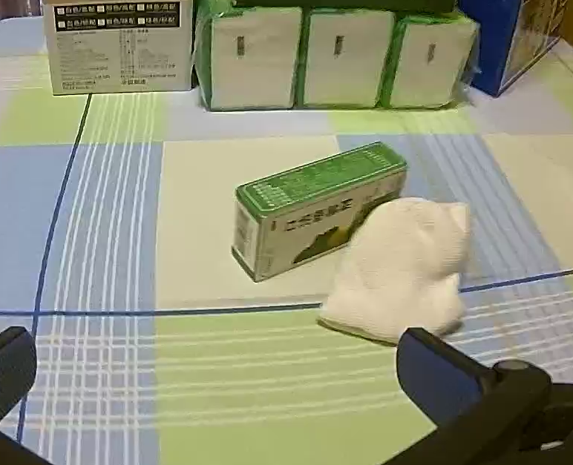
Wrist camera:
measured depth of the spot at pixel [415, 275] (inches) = 12.6
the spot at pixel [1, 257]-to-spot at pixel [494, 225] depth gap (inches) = 3.1
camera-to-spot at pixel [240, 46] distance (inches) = 17.2
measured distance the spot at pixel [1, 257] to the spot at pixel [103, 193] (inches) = 3.6
